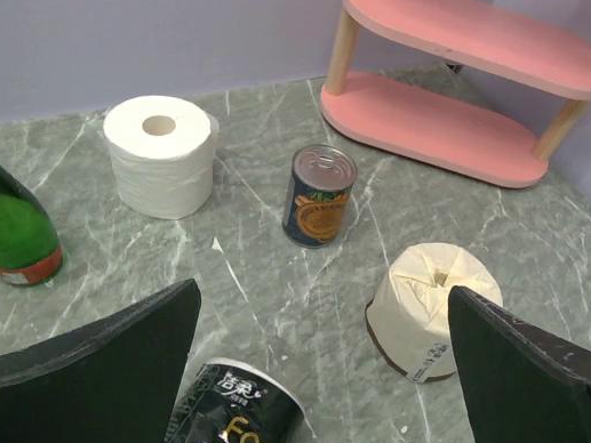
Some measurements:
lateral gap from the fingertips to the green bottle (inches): 11.4 to the left
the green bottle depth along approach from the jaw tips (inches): 6.8
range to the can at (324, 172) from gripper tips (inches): 14.2
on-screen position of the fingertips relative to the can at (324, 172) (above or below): below
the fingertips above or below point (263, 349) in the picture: above
